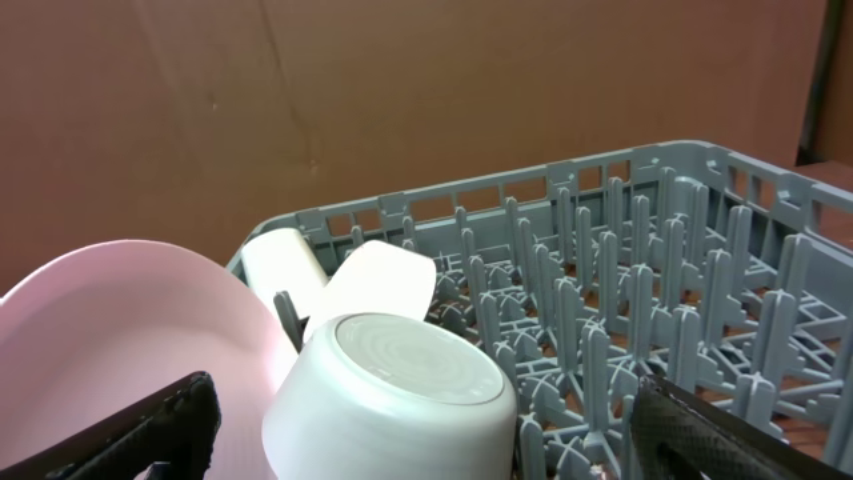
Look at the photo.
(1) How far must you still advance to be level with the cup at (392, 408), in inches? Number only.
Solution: 1.8
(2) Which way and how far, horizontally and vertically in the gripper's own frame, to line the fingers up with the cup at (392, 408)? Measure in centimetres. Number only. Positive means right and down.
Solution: [-1.1, 5.2]
